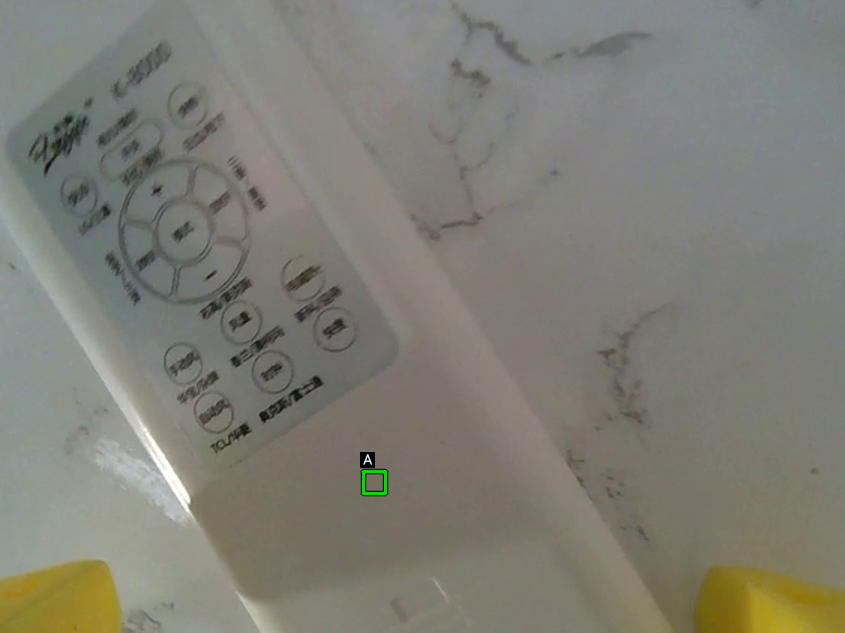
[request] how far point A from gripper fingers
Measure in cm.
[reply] Point A is 2.2 centimetres away.
